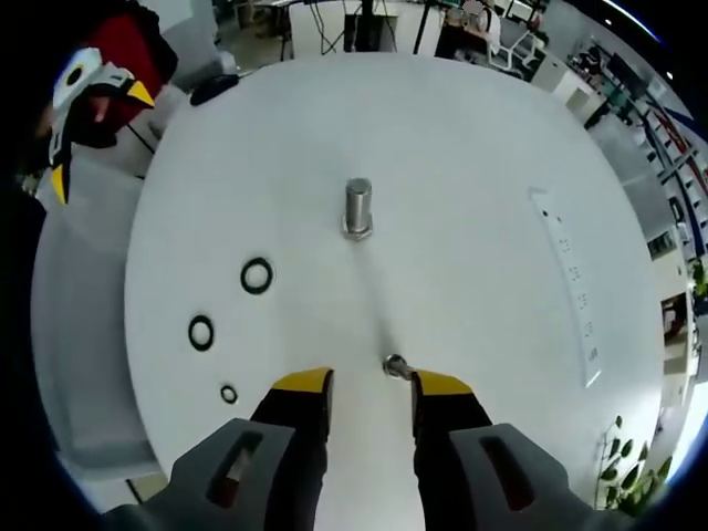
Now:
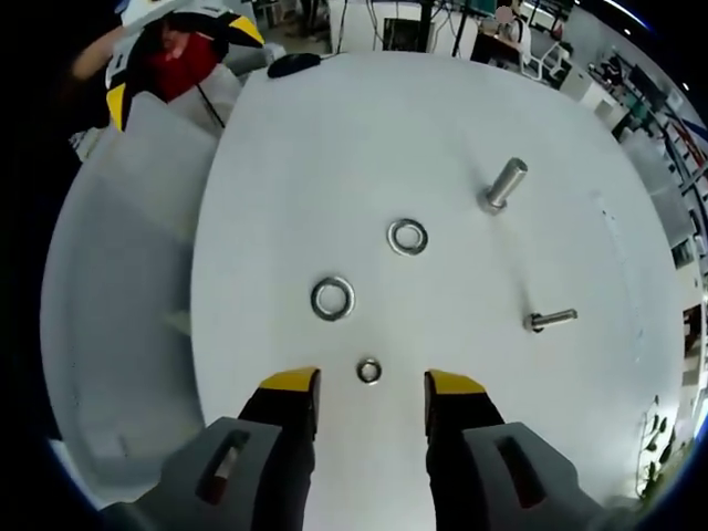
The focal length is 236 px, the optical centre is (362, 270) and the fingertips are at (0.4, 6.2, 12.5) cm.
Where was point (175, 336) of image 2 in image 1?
[120, 349]
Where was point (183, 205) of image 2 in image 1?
[123, 236]
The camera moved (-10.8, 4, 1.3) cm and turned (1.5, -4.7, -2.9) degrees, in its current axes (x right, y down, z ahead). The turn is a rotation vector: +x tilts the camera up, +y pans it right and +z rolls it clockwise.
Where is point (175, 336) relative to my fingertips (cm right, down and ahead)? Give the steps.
Match in image 1: (120, 349)
Lens distortion: too large to triangulate
Estimated depth ≈ 16.9 cm
Right of the camera ≈ -18.2 cm
Down from the camera ≈ 6.5 cm
Offset = (right, down, depth) − fingertips = (-18.2, 6.5, 16.9) − (0.4, 6.2, 12.5) = (-18.6, 0.3, 4.4) cm
If I closed now, would that point be between the fingertips? no
